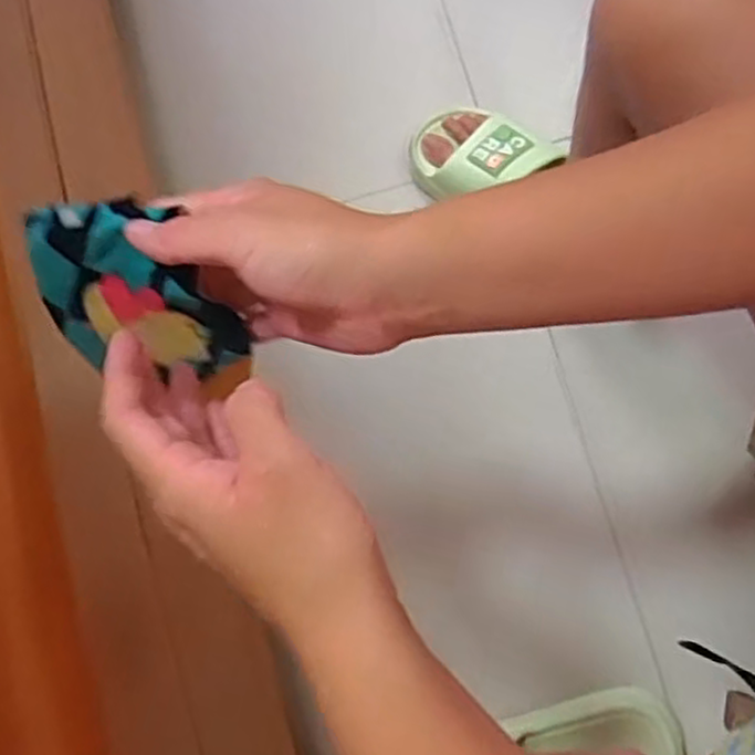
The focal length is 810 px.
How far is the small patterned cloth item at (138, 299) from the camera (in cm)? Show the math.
Opposite edges: (26, 215), (246, 373)
Actual span ≈ 12.5 cm
Span in pixels = √((246 − 26)² + (373 − 215)²) = 271 px
Distance from the camera = focal length × actual span / span in pixels = 810 × 12.5 / 271 = 37.4 cm
